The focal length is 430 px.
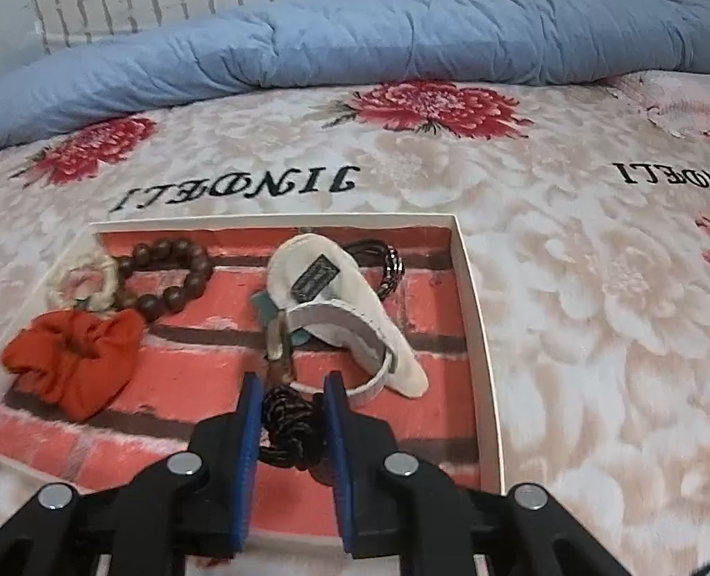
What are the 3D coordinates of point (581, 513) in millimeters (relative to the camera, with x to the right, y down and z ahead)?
(120, 114, 174)

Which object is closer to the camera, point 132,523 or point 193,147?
point 132,523

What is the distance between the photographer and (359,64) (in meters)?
0.658

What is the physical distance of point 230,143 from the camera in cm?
52.6

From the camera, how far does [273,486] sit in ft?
0.666

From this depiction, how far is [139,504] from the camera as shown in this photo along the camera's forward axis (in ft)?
0.196

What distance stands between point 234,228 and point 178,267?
5.9cm

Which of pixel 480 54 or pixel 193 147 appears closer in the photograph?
pixel 193 147

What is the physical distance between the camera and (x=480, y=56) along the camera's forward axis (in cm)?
63.8

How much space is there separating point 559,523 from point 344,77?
73.7 cm

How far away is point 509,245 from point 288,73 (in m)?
0.532

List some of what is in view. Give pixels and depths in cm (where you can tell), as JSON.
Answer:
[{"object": "white watch strap", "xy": [373, 342], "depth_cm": 24.5}, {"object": "brown bead bracelet", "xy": [168, 276]}, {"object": "black braided hair tie", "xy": [289, 423]}, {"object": "rolled blue duvet", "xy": [323, 30], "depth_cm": 65.6}, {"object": "floral blanket", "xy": [601, 268], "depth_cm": 30.4}, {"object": "orange scrunchie", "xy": [76, 354], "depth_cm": 23.0}]

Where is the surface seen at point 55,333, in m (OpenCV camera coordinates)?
(-0.198, 0.033, 0.234)

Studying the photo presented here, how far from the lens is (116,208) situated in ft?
1.404

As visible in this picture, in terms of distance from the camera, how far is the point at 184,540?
0.199ft

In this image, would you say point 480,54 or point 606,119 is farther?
point 480,54

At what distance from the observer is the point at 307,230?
13.31 inches

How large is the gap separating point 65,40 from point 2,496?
4.346 ft
